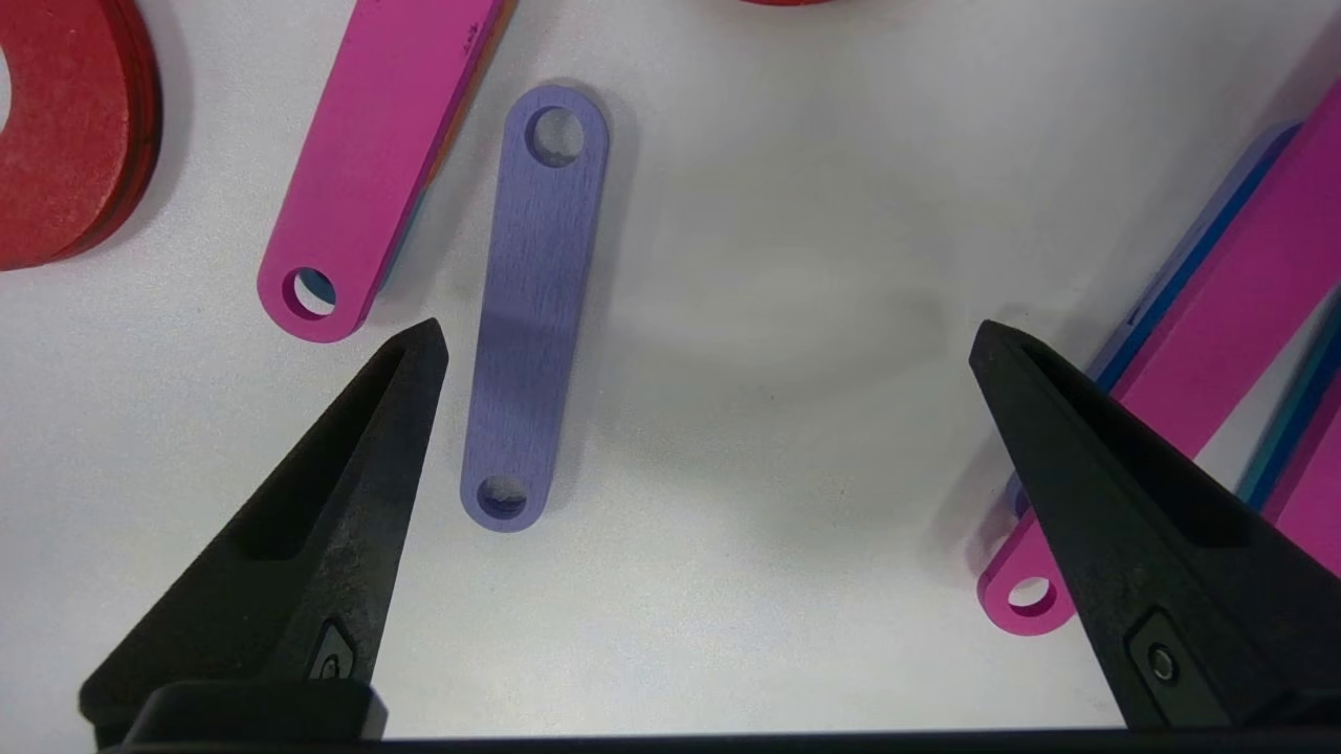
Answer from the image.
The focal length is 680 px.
More than 2 in wide: is that true of the short purple strip @ (534, 315)?
no
What would the short purple strip @ (534, 315) measure tip to tip in inches? Reply in plain English.
close to 3.5 in
Please compute the straight-line distance between the pink strip @ (372, 169) and the short purple strip @ (534, 315). Give it in inches. Reply in plain English.
I'd say 1.5 in.
depth of the short purple strip @ (534, 315)
Give it in inches. Reply in plain English.
It's about 5.1 in away.
How far does the camera sit from the pink strip @ (372, 169) in inches? Reply in plain English.
It's 4.6 in away.
